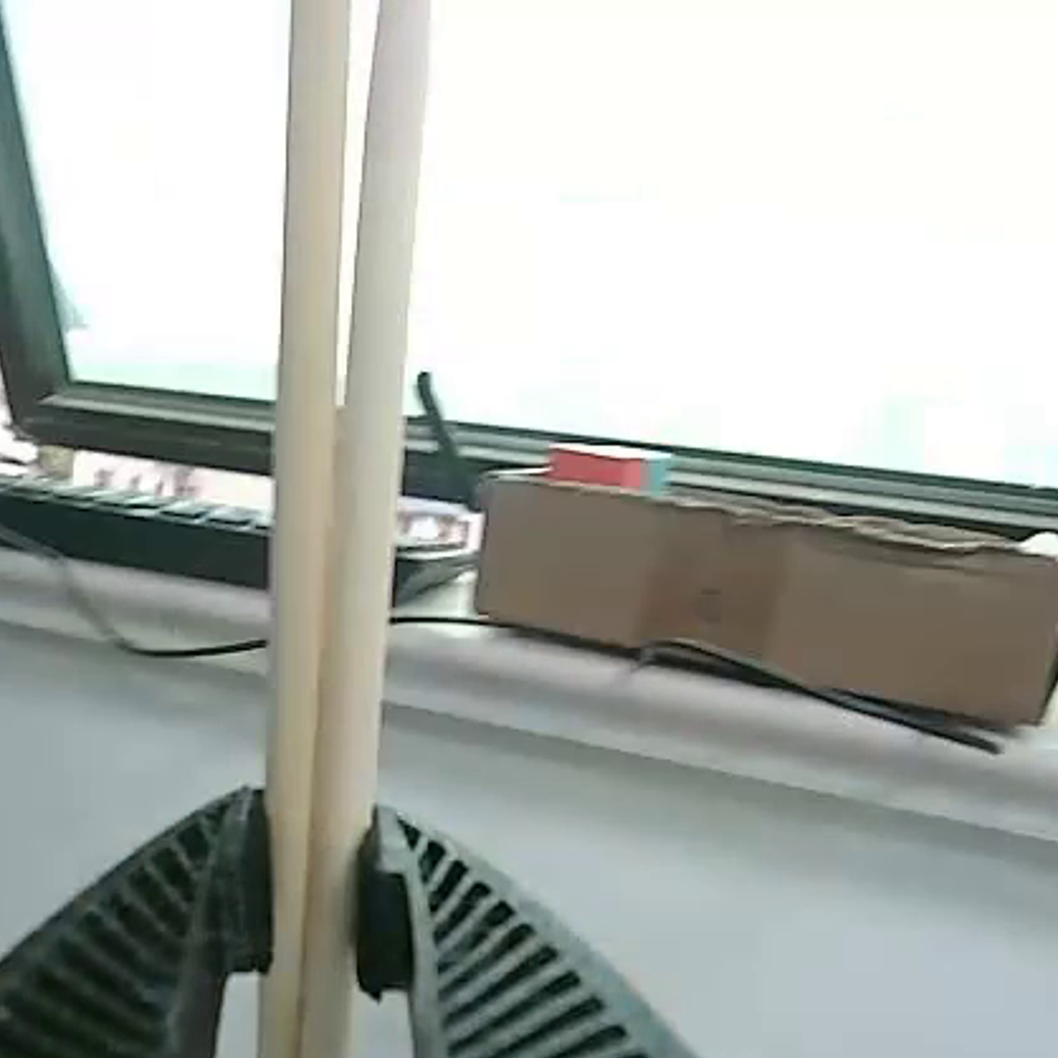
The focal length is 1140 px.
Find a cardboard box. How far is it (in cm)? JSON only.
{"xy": [932, 618], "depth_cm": 32.2}
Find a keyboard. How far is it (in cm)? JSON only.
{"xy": [186, 537], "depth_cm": 41.8}
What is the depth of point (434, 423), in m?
0.736
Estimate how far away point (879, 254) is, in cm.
64.7
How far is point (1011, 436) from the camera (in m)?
0.658
